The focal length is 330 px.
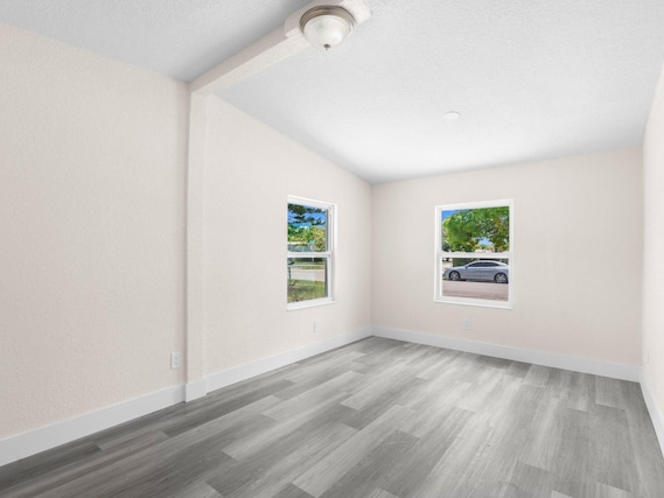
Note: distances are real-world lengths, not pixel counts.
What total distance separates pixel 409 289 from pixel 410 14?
11.5ft

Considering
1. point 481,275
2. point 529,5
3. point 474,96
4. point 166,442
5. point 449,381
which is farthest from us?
point 481,275

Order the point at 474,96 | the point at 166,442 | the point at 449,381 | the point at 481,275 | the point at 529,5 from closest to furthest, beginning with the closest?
1. the point at 529,5
2. the point at 166,442
3. the point at 474,96
4. the point at 449,381
5. the point at 481,275

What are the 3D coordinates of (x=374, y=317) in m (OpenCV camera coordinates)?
(0.64, 1.06, 5.11)

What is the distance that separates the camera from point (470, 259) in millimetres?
4353

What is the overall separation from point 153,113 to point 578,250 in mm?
4307

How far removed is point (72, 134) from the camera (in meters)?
2.09

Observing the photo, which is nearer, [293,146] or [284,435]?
[284,435]

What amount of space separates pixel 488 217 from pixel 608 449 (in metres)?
2.69

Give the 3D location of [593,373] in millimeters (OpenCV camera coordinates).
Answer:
(2687, 1290, 3530)

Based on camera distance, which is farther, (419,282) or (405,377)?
(419,282)

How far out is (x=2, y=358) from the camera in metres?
1.82

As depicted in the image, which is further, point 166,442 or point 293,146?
point 293,146

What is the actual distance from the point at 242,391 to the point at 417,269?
2831mm

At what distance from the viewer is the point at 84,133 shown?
214 cm

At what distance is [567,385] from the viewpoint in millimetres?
3239

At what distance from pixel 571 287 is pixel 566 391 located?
1.14 meters

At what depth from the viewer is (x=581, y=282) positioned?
3612 millimetres

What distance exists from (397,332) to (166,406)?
320 cm

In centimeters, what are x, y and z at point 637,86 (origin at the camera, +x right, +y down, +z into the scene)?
(214, -114, 241)

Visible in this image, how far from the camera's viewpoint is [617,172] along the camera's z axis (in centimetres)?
346

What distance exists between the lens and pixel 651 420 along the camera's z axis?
256 centimetres

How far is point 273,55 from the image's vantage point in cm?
219
